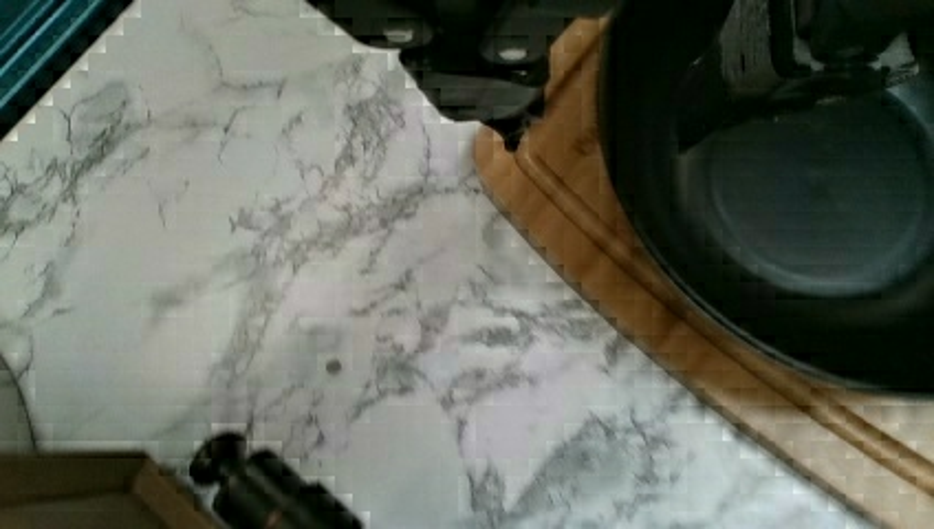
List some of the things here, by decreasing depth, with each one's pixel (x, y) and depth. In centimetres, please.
- teal plastic tray: [40, 40]; 34.2 cm
- black frying pan: [809, 234]; 25.1 cm
- wooden cutting board: [873, 452]; 23.1 cm
- brown cardboard box: [78, 490]; 22.9 cm

